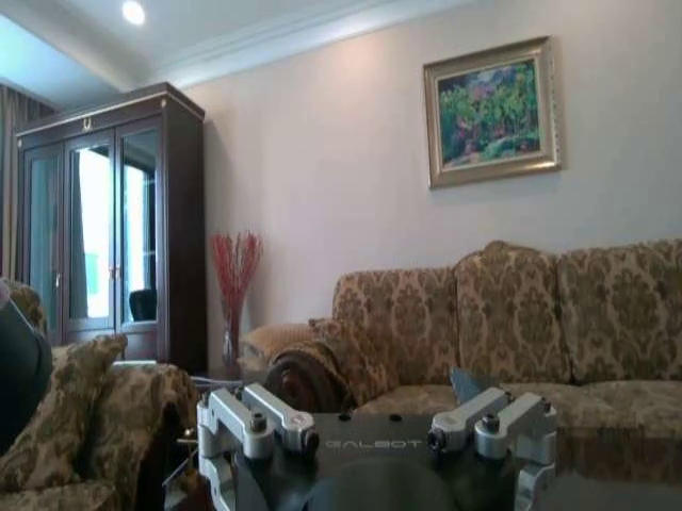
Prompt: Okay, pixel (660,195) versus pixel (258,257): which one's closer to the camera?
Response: pixel (660,195)

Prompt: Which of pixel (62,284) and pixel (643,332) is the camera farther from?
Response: pixel (62,284)

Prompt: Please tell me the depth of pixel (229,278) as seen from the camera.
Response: 2.47 m

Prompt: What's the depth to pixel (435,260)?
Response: 2.25 m

